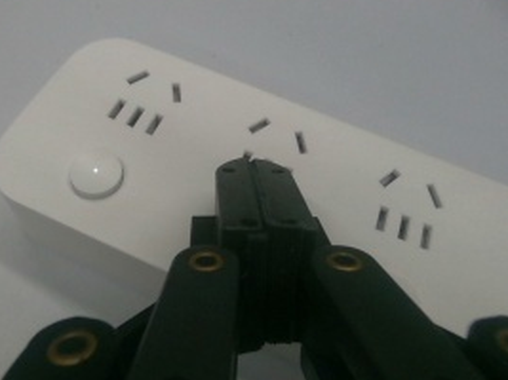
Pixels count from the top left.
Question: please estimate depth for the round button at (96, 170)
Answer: Roughly 116 mm from the viewpoint.

